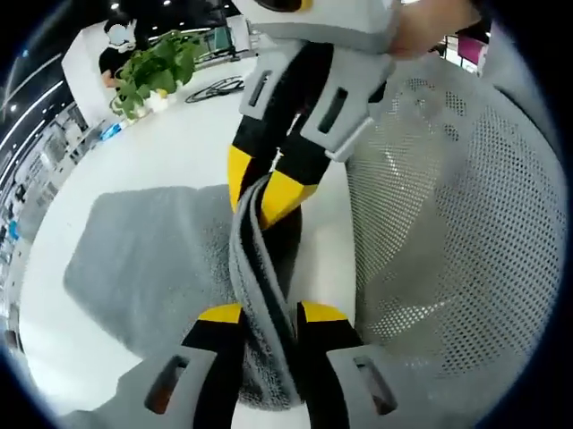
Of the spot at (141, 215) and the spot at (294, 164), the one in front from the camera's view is the spot at (294, 164).
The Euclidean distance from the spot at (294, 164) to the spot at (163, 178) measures 241 mm.
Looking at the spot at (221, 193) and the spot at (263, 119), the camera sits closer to the spot at (263, 119).
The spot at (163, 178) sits 248 mm from the camera.
